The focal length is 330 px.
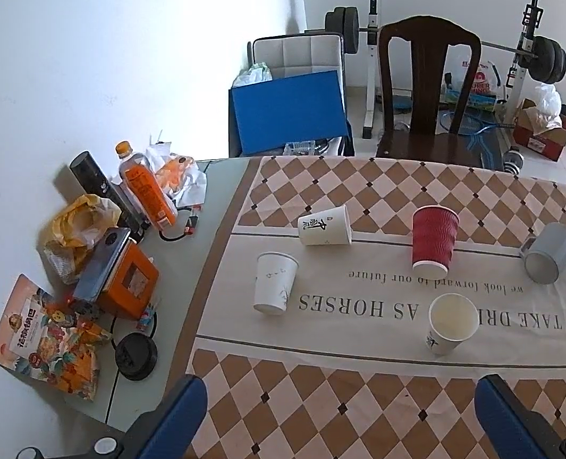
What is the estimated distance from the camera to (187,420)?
0.091 meters

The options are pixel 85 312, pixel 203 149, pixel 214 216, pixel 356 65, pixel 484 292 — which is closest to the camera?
pixel 484 292

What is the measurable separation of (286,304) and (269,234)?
179 millimetres

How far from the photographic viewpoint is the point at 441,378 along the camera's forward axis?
1.361ft

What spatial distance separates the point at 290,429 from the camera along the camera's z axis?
1.366 ft

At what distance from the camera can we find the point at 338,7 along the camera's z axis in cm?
164.4

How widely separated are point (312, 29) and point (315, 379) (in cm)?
240.0

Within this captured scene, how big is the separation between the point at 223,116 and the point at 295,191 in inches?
26.47

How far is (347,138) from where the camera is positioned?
55.43 inches

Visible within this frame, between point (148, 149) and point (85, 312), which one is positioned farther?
point (148, 149)

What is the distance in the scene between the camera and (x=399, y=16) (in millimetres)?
1809

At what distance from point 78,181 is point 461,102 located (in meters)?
1.401

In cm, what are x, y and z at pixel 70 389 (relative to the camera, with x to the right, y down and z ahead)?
(-42.3, 27.5, 47.3)

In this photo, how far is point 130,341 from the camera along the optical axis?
0.543m

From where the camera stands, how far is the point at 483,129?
1649 mm

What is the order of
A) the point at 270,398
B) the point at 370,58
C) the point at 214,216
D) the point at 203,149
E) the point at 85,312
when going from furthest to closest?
the point at 370,58 → the point at 203,149 → the point at 214,216 → the point at 85,312 → the point at 270,398

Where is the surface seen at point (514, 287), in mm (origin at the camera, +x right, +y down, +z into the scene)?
(418, 93, 480)

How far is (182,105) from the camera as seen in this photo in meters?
0.945

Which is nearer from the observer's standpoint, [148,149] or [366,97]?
[148,149]

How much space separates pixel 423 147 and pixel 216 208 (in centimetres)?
95.8

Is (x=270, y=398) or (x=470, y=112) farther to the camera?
(x=470, y=112)

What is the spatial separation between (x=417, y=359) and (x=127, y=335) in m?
0.520

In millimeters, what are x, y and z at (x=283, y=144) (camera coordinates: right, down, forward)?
(-5, -349, 1304)
